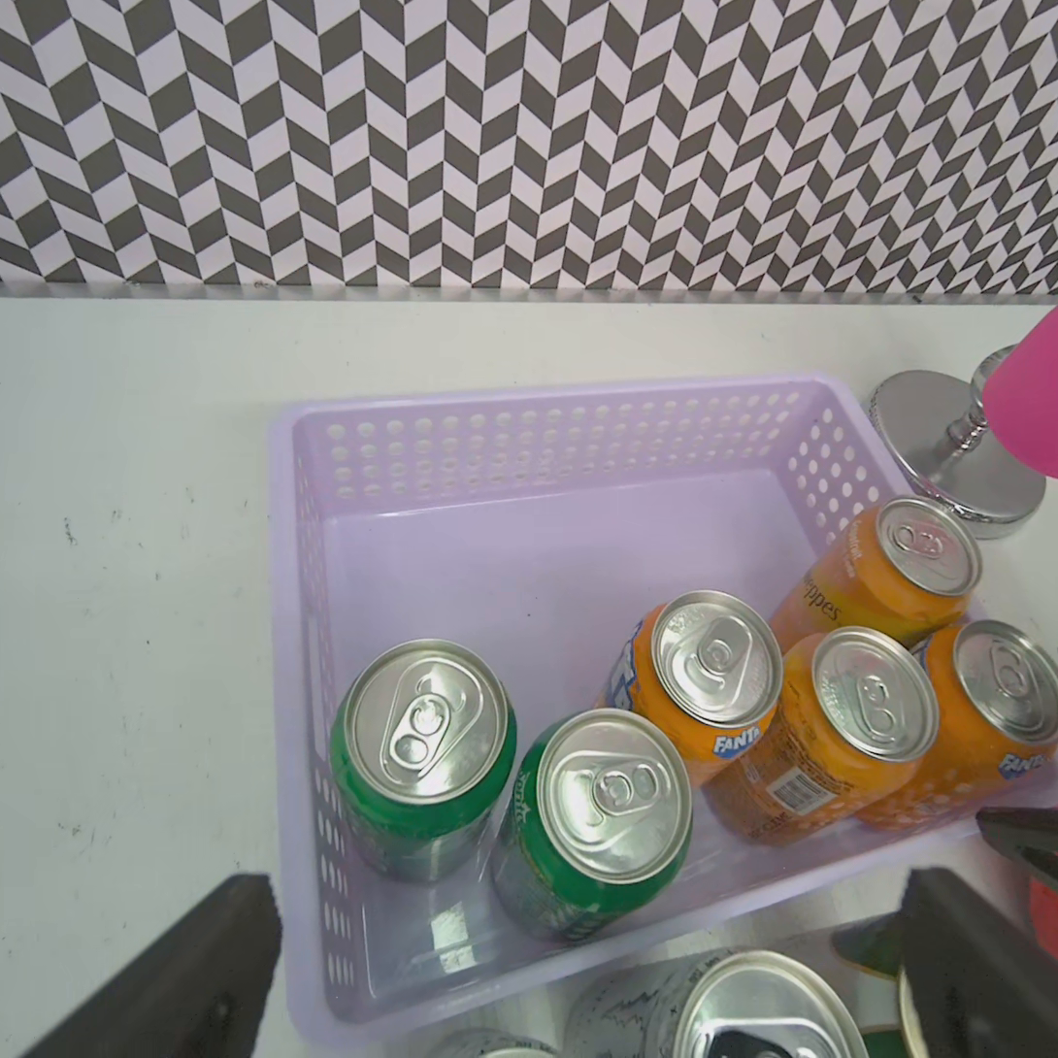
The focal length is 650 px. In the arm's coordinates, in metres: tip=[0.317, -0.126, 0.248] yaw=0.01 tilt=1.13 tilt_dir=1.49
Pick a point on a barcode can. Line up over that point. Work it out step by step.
Barcode can: at (870, 711)
Spot straight below the gripper: (449, 987)
Error right in the image ≈ 0.152 m
Error up in the image ≈ 0.080 m
Image right, in the arm's axes = (cos(yaw), sin(yaw)) = (cos(0.01), sin(0.01)) = (1.000, 0.010)
Image up, in the arm's axes = (-sin(yaw), cos(yaw)) = (-0.010, 1.000)
Move = error right · image right + error up · image up = 0.152 · (1.000, 0.010) + 0.080 · (-0.010, 1.000) = (0.151, 0.082) m
Goal = tip + move = (0.317, -0.126) + (0.151, 0.082) = (0.468, -0.044) m
Distance to move = √(0.151² + 0.082²) = 0.172 m
Lined up already (within 0.02 m)? 0.172 ≥ 0.02, so no
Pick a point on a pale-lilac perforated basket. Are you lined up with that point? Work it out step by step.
Pale-lilac perforated basket: at (537, 417)
Spot straight below the gripper: (449, 987)
Error right in the image ≈ 0.025 m
Error up in the image ≈ 0.251 m
Image right, in the arm's axes = (cos(yaw), sin(yaw)) = (cos(0.01), sin(0.01)) = (1.000, 0.010)
Image up, in the arm's axes = (-sin(yaw), cos(yaw)) = (-0.010, 1.000)
Move = error right · image right + error up · image up = 0.025 · (1.000, 0.010) + 0.251 · (-0.010, 1.000) = (0.022, 0.251) m
Goal = tip + move = (0.317, -0.126) + (0.022, 0.251) = (0.339, 0.125) m
Distance to move = √(0.022² + 0.251²) = 0.252 m
Lined up (within 0.02 m)? 0.252 ≥ 0.02, so no
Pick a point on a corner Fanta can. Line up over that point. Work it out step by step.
Corner Fanta can: at (1012, 700)
Spot straight below the gripper: (449, 987)
Error right in the image ≈ 0.220 m
Error up in the image ≈ 0.090 m
Image right, in the arm's axes = (cos(yaw), sin(yaw)) = (cos(0.01), sin(0.01)) = (1.000, 0.010)
Image up, in the arm's axes = (-sin(yaw), cos(yaw)) = (-0.010, 1.000)
Move = error right · image right + error up · image up = 0.220 · (1.000, 0.010) + 0.090 · (-0.010, 1.000) = (0.219, 0.092) m
Goal = tip + move = (0.317, -0.126) + (0.219, 0.092) = (0.536, -0.034) m
Distance to move = √(0.219² + 0.092²) = 0.238 m
Lined up already (within 0.02 m)? 0.238 ≥ 0.02, so no
